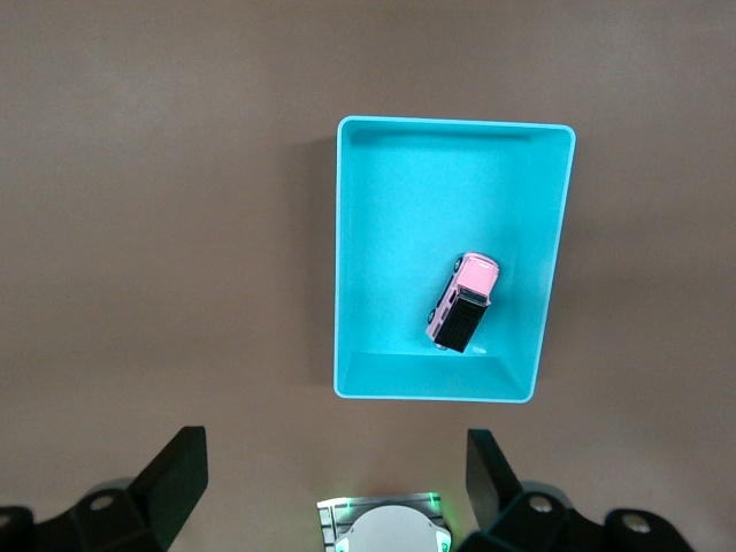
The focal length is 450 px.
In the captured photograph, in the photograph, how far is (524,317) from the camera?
545 mm

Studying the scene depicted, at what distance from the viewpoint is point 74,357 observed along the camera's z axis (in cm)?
62.8

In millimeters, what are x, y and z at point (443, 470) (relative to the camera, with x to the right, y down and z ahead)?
(114, 302, 692)

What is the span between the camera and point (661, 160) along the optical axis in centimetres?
54.9

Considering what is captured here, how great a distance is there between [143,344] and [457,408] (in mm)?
461

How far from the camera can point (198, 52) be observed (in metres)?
0.51

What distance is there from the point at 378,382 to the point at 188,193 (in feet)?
1.11

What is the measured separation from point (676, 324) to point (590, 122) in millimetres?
313

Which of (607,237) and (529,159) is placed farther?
(607,237)

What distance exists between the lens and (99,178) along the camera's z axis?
553 millimetres

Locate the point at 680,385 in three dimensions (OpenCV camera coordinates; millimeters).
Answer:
(455, 159, 647)

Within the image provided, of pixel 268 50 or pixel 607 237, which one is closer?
pixel 268 50

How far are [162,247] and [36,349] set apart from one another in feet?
0.82

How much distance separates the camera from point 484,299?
557mm

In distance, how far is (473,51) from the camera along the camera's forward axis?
0.51m

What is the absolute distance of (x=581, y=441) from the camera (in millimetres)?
676

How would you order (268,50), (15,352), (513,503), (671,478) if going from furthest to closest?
(671,478), (15,352), (268,50), (513,503)

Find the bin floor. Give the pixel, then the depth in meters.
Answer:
[391,230], 0.572 meters
